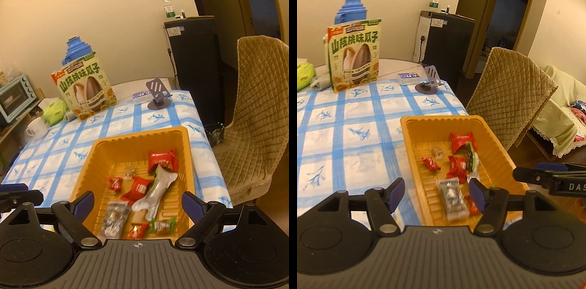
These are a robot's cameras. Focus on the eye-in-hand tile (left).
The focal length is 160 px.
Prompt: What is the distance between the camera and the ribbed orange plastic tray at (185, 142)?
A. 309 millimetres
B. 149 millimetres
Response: A

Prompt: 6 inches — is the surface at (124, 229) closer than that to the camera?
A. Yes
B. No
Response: B

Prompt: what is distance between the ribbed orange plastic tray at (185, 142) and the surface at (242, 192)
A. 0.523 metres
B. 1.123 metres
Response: A

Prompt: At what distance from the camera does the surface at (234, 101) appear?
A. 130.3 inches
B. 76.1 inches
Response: B

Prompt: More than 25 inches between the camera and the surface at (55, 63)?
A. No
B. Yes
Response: B

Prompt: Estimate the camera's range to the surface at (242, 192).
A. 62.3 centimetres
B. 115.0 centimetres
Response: A

